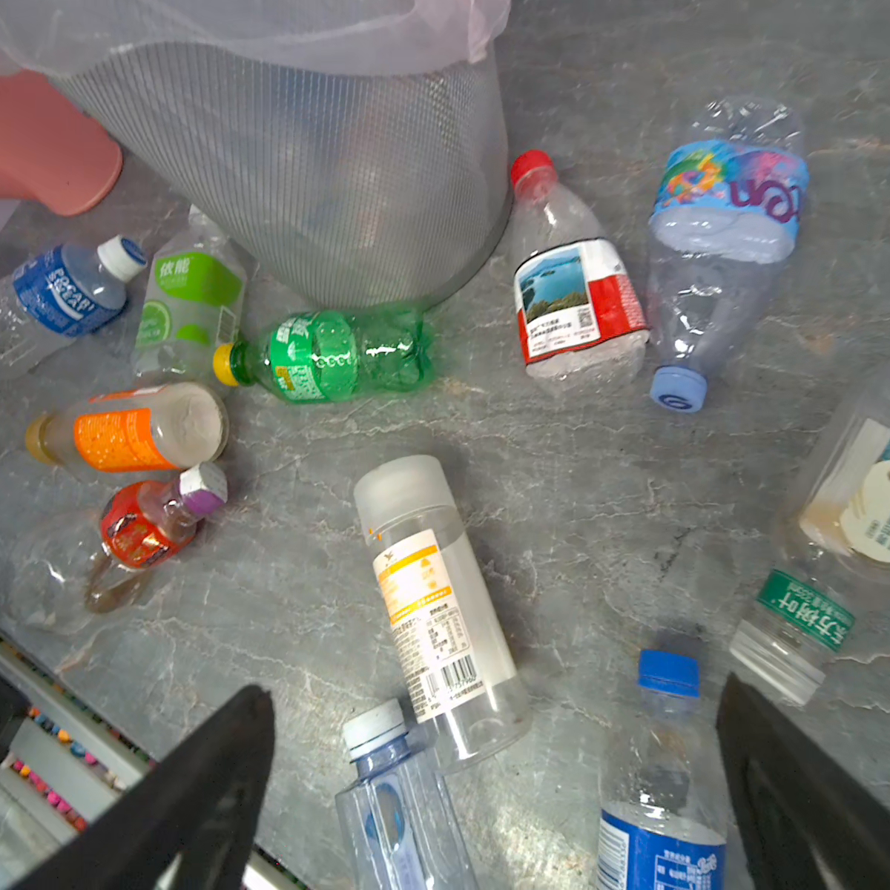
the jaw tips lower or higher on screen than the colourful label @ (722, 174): Lower
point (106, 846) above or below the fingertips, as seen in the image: Below
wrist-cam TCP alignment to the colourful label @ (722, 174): Right 14.1 centimeters / up 8.3 centimeters
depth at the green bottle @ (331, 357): 33.0 centimeters
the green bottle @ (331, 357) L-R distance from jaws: Left 10.8 centimeters
